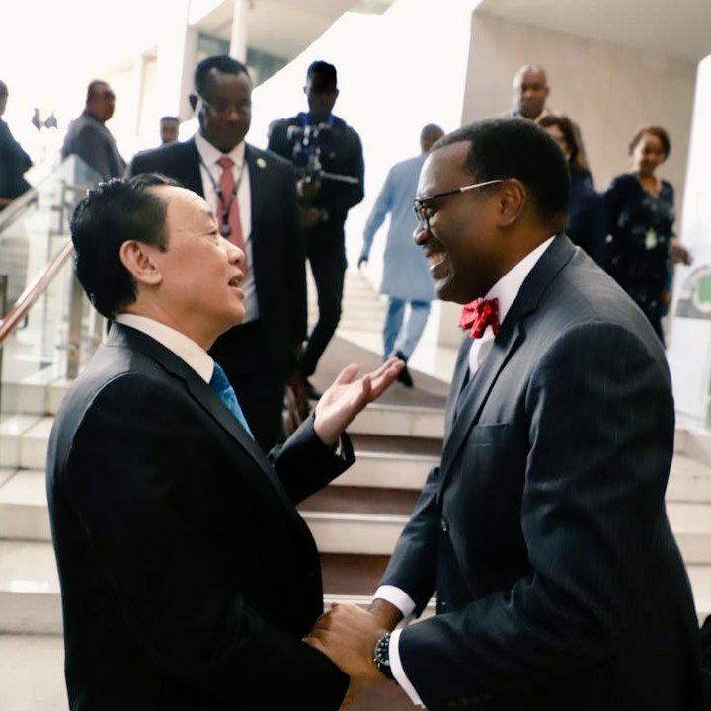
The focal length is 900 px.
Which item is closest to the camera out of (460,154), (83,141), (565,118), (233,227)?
(460,154)

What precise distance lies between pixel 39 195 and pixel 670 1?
5.87 m

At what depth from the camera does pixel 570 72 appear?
9.17 meters

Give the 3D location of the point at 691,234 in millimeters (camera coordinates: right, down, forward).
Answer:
(2263, -814, 6027)

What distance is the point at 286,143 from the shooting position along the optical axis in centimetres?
465

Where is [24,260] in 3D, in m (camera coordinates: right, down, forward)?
(-1.83, -0.53, 4.96)

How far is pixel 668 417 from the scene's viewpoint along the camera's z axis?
1.21m

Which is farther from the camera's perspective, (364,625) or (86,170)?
(86,170)

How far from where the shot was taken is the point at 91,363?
4.47 feet

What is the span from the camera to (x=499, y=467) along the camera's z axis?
131 cm

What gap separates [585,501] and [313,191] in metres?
3.61

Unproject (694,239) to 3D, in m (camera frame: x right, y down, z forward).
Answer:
(2.26, -0.77, 5.96)

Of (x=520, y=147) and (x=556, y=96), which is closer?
(x=520, y=147)

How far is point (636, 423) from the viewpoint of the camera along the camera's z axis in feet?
3.80

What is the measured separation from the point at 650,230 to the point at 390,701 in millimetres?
2703

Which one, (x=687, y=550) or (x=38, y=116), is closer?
(x=687, y=550)

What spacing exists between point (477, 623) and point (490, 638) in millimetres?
32

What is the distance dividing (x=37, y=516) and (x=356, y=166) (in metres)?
2.39

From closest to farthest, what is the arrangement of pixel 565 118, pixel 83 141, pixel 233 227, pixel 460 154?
pixel 460 154 → pixel 233 227 → pixel 565 118 → pixel 83 141

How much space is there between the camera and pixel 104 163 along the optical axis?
19.3ft

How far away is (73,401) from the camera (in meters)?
1.28

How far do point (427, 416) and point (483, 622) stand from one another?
3686 millimetres

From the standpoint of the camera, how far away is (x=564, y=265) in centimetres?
141
